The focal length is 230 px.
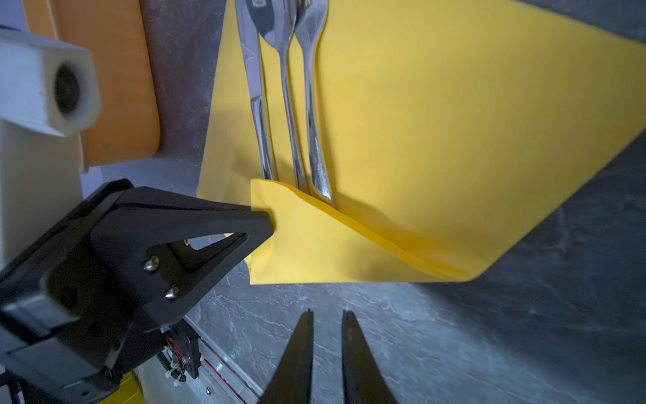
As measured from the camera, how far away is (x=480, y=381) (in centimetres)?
9.9

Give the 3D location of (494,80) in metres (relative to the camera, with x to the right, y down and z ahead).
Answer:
(0.058, -0.037, 0.078)

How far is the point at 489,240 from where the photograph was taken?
8.7cm

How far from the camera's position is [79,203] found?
13.0cm

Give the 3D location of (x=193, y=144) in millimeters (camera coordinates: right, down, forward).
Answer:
(-125, -44, 213)

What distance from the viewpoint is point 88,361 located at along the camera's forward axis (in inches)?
4.04

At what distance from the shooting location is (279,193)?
13.4 centimetres

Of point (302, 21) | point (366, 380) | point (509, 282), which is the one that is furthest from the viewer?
point (302, 21)

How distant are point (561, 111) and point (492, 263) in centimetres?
5.3

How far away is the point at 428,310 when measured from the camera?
10.7cm

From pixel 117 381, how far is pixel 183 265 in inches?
2.22

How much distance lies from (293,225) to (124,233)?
0.08 m

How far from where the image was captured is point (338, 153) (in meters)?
0.12

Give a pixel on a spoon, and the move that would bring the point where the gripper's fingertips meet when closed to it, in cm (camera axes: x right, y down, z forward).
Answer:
[286, 88], offset (-2.2, -10.7, 3.5)

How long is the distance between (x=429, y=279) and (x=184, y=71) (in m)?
0.24

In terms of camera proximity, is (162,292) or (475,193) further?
(162,292)

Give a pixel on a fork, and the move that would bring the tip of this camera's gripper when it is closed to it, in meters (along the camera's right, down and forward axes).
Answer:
(310, 88), offset (-0.008, -0.103, 0.026)

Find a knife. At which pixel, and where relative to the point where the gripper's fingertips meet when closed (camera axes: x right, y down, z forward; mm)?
(256, 104), offset (-44, -104, 52)

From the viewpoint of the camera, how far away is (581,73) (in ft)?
0.22

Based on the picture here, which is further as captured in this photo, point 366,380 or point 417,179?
point 417,179
